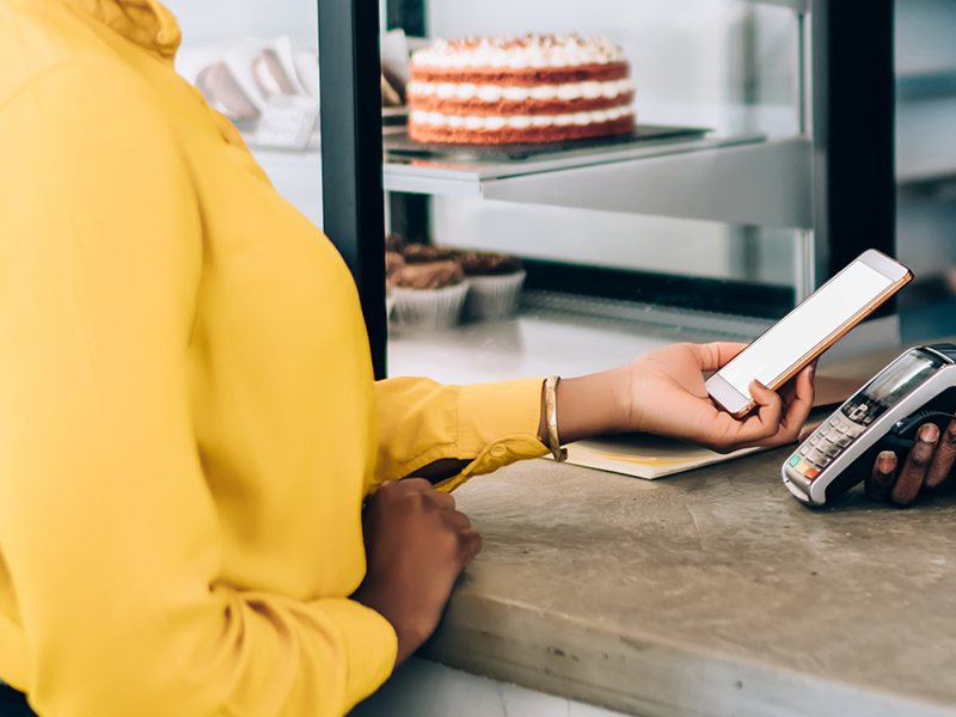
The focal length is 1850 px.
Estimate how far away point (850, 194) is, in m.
2.037
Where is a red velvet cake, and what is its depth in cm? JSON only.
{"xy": [520, 91], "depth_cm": 185.9}
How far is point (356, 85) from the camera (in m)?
1.355
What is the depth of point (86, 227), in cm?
93.7
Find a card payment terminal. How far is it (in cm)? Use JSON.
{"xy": [888, 417], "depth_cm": 125.4}
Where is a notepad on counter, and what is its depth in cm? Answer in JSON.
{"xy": [684, 453], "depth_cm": 142.6}
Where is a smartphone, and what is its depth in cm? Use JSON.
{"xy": [807, 330], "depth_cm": 128.4}
